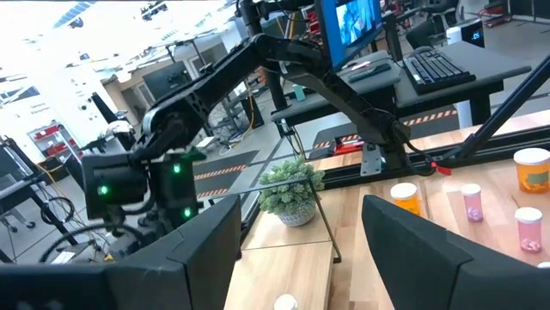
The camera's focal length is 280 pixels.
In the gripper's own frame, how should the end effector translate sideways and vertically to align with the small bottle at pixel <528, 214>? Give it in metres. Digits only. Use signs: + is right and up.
[0.323, -0.141]
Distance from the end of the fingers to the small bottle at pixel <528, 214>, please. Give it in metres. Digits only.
0.417
